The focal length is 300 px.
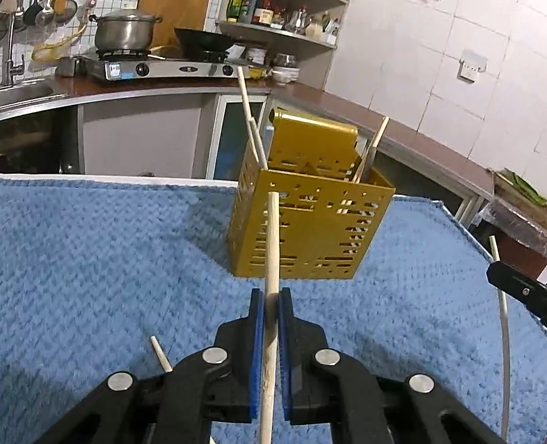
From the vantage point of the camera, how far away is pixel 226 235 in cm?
38.2

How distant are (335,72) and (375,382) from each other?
1.96 meters

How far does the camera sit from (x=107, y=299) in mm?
251

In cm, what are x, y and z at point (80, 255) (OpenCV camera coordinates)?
(-21.0, 3.6, 28.2)

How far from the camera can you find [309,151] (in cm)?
34.1

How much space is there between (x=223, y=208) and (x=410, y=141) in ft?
3.47

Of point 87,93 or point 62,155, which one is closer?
point 87,93

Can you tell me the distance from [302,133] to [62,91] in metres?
0.92

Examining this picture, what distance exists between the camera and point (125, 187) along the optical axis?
15.90 inches

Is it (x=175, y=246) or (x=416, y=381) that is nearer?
(x=416, y=381)

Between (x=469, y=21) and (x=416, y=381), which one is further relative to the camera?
(x=469, y=21)

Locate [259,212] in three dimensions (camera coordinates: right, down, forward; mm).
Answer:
(-14, -9, 285)

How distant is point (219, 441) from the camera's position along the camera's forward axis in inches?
6.94

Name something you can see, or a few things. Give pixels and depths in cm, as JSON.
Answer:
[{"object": "cloth", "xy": [24, 265], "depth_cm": 24.1}, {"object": "wooden chopstick", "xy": [270, 303], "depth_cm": 12.5}, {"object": "utensil caddy", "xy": [310, 230], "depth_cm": 31.1}]

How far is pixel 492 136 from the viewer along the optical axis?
4.101 ft

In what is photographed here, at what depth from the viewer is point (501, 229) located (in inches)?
38.55

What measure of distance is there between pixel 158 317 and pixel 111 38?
1113mm

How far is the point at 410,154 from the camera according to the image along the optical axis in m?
1.06
